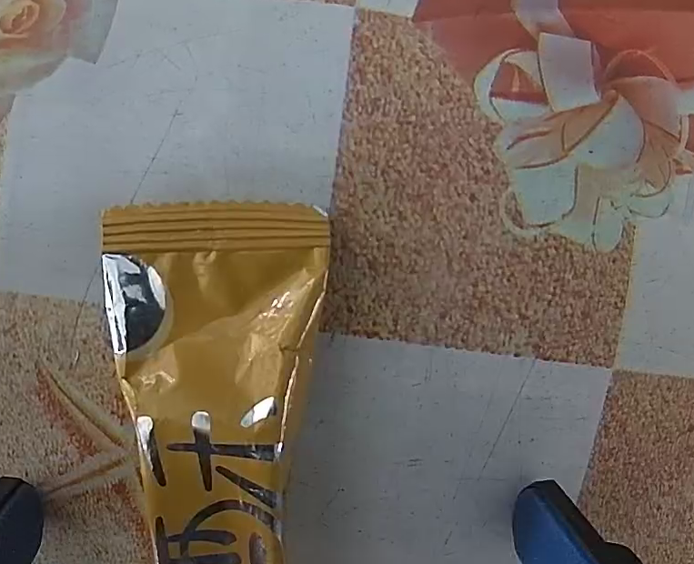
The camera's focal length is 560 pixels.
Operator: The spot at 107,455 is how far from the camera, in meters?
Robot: 0.126
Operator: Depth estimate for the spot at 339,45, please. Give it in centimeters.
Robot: 12.9
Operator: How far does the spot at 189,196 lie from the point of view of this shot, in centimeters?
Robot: 12.6
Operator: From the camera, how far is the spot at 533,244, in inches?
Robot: 5.4
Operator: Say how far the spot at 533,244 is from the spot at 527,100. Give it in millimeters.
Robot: 37
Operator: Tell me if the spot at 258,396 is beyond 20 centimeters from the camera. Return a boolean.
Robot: false
